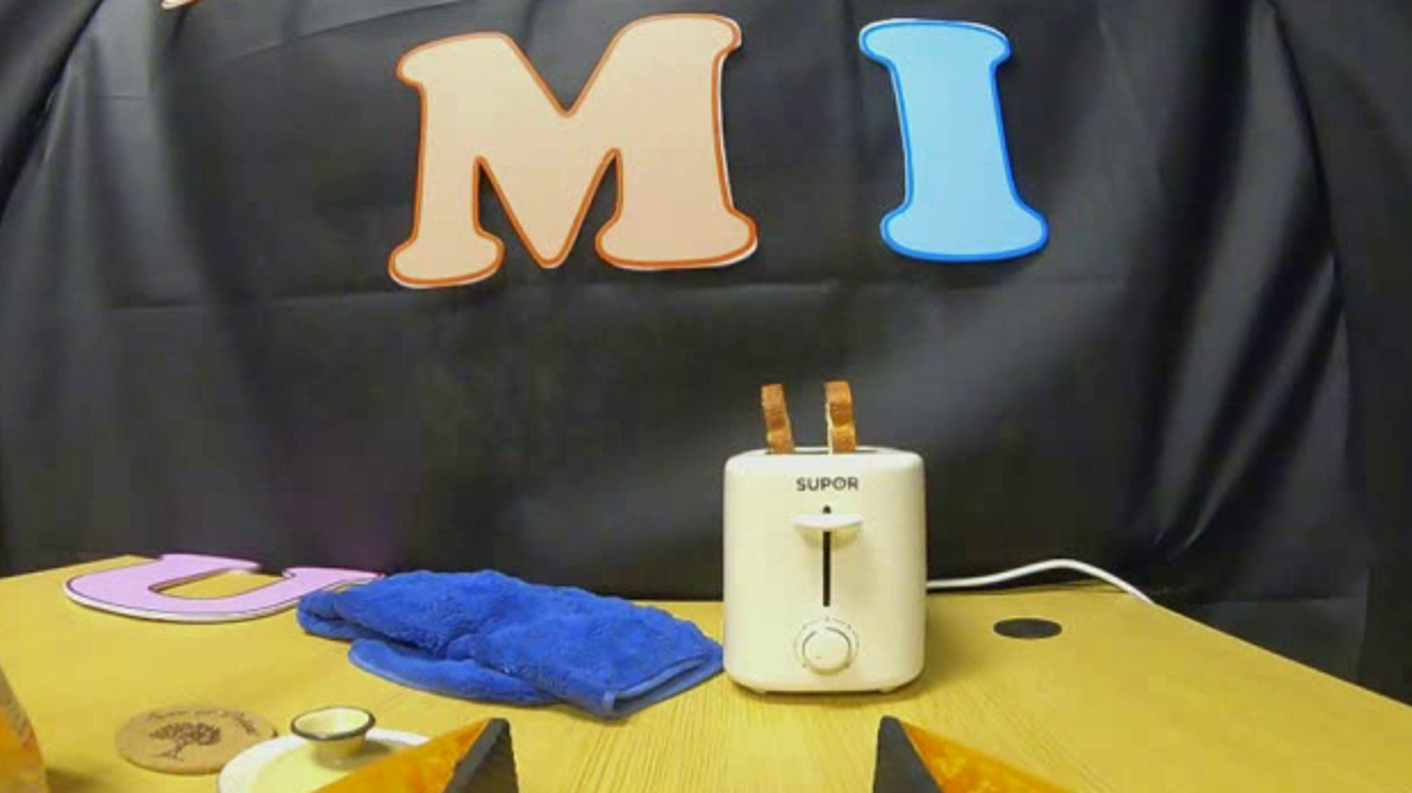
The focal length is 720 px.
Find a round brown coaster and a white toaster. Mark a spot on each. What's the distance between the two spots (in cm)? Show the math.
Round brown coaster: pixel (180, 739), depth ≈ 28.7 cm
White toaster: pixel (817, 507), depth ≈ 44.8 cm
Gap across the image ≈ 38.7 cm
Depth gap = 44.8 − 28.7 = 16.1 cm
Total distance = √(gap across the image² + depth gap²) = √(38.7² + 16.1²) = 41.9 cm
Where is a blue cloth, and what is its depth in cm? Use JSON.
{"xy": [485, 637], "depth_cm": 47.9}
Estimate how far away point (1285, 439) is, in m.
0.615
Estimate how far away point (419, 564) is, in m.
0.769
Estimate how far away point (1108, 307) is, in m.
0.662
